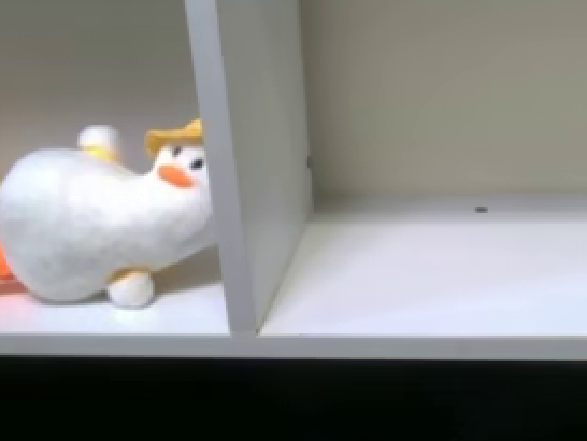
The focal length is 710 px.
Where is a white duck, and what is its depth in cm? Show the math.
Location: (99, 226)
Opposite edges: (54, 151), (63, 299)
Span in the image = √((63 - 54)² + (299 - 151)²) = 148 px
True span ≈ 7.3 cm
Depth = focal length × true span / span in the image = 710 × 7.3 / 148 = 35.0 cm
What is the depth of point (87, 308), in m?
0.343
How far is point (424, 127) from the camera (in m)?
0.441
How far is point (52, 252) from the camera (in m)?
0.340
